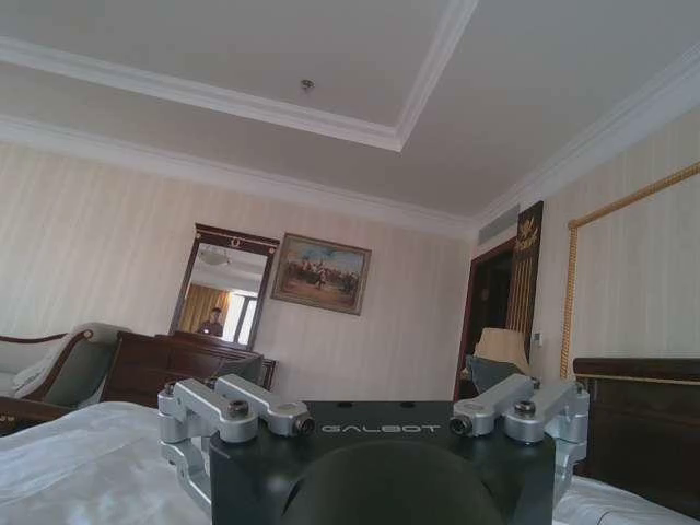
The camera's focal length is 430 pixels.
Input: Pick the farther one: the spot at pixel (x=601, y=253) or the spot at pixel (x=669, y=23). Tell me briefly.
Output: Looks like the spot at pixel (x=601, y=253).
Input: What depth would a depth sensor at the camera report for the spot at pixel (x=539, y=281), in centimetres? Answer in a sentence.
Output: The camera is 272 cm from the spot at pixel (x=539, y=281).
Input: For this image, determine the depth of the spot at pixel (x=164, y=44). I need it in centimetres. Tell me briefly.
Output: Estimated at 257 cm.
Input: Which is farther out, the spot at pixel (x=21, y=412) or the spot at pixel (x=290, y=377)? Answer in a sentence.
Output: The spot at pixel (x=290, y=377) is more distant.
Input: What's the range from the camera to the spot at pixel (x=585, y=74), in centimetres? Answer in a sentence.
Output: The camera is 206 cm from the spot at pixel (x=585, y=74).
